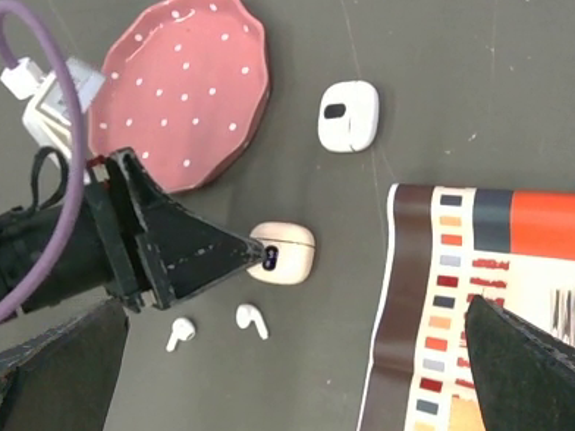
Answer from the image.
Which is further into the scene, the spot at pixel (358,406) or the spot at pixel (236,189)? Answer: The spot at pixel (236,189).
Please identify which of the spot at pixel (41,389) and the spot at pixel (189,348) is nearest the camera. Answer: The spot at pixel (41,389).
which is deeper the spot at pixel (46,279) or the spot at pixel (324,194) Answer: The spot at pixel (324,194).
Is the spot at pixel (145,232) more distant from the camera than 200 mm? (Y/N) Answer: Y.
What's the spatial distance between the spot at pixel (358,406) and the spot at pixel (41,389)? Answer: About 314 mm.
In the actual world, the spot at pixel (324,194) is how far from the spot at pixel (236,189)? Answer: About 81 mm.
